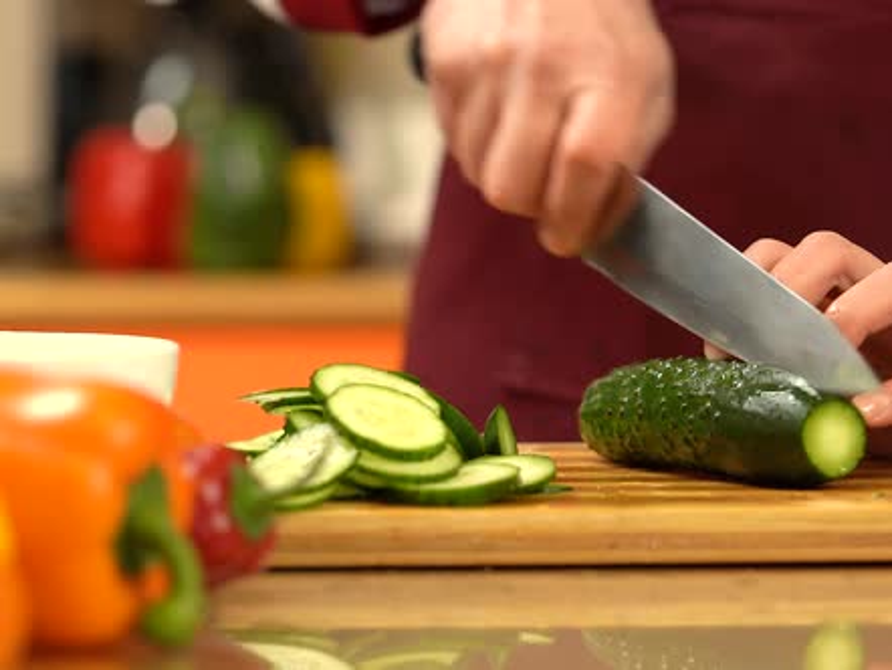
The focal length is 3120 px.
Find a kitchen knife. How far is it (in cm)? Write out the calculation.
Pixel: (717, 289)
Opposite edges: (410, 63), (866, 390)
Size in pixels = √((866 - 410)² + (390 - 63)²) = 561 px
Actual size ≈ 26.4 cm
Depth = focal length · actual size / size in pixels = 3120 · 26.4 / 561 = 146.8 cm
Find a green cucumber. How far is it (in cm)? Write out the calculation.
Pixel: (723, 422)
Opposite edges: (580, 406), (866, 440)
Size in pixels = √((866 - 580)² + (440 - 406)²) = 288 px
Actual size ≈ 13.1 cm
Depth = focal length · actual size / size in pixels = 3120 · 13.1 / 288 = 141.9 cm
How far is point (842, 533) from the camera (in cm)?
131.9
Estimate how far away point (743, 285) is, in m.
1.456
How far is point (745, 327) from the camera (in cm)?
146.3
